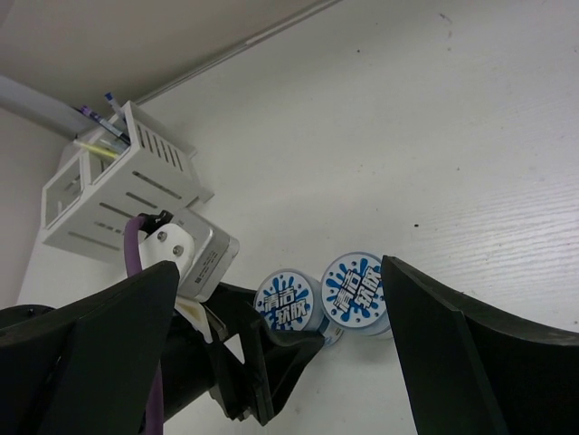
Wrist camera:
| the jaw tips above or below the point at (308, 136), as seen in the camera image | below |
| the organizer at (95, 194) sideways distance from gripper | 234mm to the left |
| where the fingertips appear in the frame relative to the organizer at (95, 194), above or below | below |
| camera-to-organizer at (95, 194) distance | 435mm |
